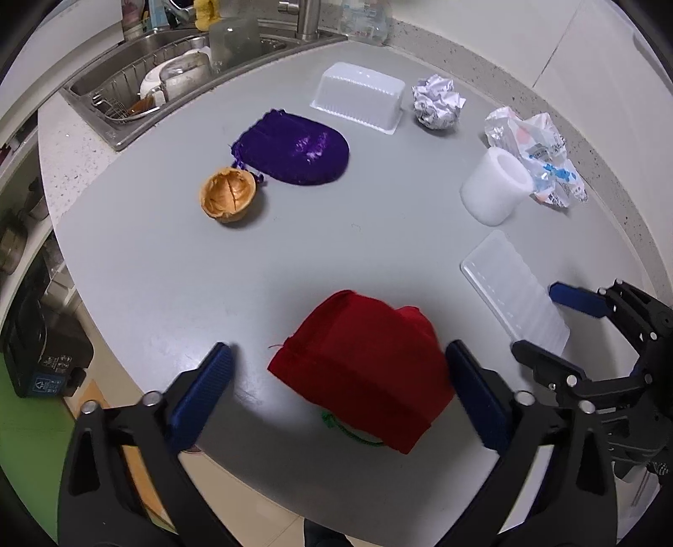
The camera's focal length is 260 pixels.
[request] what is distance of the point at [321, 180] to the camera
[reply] Maybe 16.0 cm.
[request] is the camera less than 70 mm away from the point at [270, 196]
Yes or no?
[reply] No.
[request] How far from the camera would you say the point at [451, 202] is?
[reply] Approximately 17.2 cm.
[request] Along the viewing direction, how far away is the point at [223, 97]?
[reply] The depth is 19.4 cm.
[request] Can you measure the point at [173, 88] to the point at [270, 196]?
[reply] approx 28.7 cm
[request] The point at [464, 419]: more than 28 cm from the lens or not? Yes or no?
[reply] No.
